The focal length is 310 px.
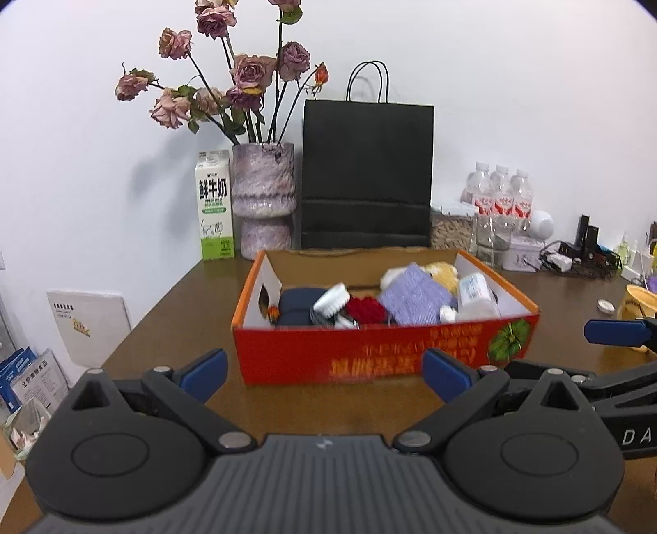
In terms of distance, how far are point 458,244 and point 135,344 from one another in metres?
0.619

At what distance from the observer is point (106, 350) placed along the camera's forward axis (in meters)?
0.872

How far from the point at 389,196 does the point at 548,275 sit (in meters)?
0.419

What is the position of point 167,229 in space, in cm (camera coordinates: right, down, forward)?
(-41.3, -11.8, 72.0)

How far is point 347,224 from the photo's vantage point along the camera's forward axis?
1.957ft

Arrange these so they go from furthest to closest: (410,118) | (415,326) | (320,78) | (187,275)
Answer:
(187,275), (410,118), (320,78), (415,326)

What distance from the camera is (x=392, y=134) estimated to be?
531 mm

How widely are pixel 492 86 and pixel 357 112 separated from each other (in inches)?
14.90

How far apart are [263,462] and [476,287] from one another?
1.123 ft

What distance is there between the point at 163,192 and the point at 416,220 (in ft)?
2.002

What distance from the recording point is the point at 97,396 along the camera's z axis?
72 mm

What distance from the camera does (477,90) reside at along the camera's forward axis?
1.875 ft

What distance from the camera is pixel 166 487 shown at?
39 millimetres

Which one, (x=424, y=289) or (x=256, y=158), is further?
(x=256, y=158)

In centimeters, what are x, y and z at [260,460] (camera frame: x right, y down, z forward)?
(-1.3, 3.7, 5.1)

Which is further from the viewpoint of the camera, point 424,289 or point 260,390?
point 424,289

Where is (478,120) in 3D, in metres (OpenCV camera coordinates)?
(0.367, -0.370, 0.601)

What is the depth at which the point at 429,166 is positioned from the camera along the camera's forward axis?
54.1 centimetres

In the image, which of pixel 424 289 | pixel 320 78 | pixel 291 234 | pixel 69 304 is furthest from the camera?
pixel 69 304

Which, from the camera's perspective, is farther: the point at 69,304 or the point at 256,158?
the point at 69,304

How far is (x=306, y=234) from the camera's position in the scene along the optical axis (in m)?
0.604

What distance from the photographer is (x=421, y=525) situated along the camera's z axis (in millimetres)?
35

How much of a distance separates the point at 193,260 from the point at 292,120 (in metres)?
0.429
